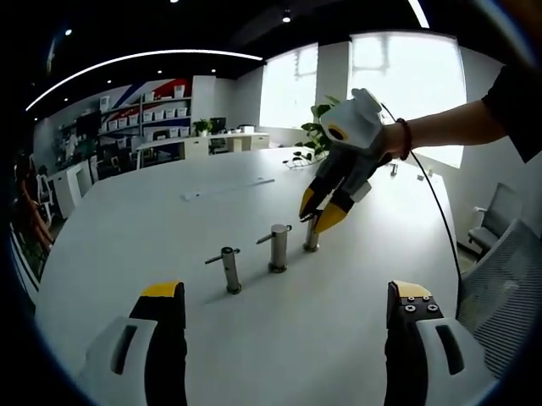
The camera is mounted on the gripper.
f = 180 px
Q1. Range to the spot at pixel 163,285?
A1. ~0.082 metres

Q2. How far is the spot at pixel 395,156 from where the picture was taken?
A2. ~0.222 metres

Q3. I'm trying to figure out if the spot at pixel 273,354 or the spot at pixel 275,85 is closer to the camera. Which?
A3. the spot at pixel 273,354

Q4. I want to know how far the spot at pixel 145,157 is from the camera.
A4. ~3.139 metres

Q5. Find the depth of the spot at pixel 382,138.
A5. ~0.197 metres

Q6. Tell me how far into the scene the spot at pixel 263,267 sits, measured from the camera.
A6. ~0.236 metres

